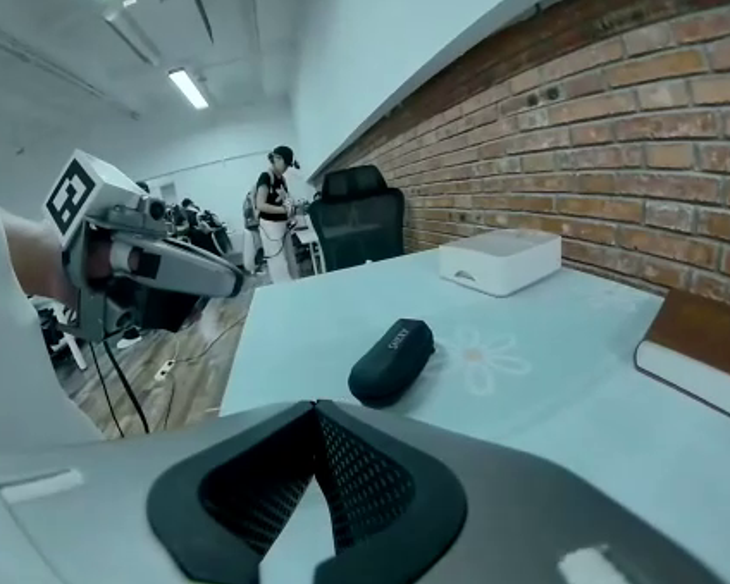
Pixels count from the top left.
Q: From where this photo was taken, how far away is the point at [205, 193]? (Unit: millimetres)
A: 3916
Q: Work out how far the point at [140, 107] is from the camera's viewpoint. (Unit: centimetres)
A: 280.7
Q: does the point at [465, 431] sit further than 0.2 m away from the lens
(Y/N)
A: Y
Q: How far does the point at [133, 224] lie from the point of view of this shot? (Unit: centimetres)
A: 16.3
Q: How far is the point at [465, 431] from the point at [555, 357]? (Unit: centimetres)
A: 18.3
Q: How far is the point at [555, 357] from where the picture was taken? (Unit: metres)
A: 0.327
